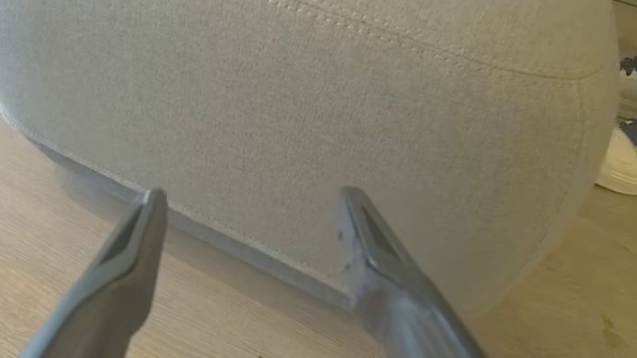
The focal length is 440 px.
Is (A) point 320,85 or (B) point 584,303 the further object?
(B) point 584,303

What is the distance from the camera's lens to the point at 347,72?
0.887 ft

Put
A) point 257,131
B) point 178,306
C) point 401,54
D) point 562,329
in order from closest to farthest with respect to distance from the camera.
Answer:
point 401,54
point 257,131
point 178,306
point 562,329

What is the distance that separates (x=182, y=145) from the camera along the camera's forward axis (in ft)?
1.16

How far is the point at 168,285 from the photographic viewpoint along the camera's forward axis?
0.48 meters

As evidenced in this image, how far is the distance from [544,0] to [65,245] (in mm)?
519

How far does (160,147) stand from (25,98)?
0.537 feet

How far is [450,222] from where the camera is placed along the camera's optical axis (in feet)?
0.99

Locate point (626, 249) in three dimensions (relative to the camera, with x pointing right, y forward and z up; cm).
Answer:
(42.8, 66.6, -9.8)

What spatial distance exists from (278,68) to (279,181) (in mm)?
90

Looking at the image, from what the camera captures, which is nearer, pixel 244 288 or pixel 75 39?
pixel 75 39

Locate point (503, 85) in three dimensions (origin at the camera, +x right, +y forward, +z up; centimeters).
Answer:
(10.4, 26.0, 5.3)

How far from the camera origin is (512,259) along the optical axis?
1.079 ft

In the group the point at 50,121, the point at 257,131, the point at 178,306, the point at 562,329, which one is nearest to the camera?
the point at 257,131

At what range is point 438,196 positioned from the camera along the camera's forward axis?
293 mm

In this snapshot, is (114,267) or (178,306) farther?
(178,306)

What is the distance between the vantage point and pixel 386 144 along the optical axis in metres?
0.28

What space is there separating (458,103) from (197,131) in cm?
18.8

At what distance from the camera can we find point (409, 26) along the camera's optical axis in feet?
0.86

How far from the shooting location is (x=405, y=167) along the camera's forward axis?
287 millimetres

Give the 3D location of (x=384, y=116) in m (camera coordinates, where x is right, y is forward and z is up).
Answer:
(0.040, 0.275, 0.039)

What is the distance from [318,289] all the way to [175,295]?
16.8cm

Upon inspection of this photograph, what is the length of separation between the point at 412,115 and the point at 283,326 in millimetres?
305
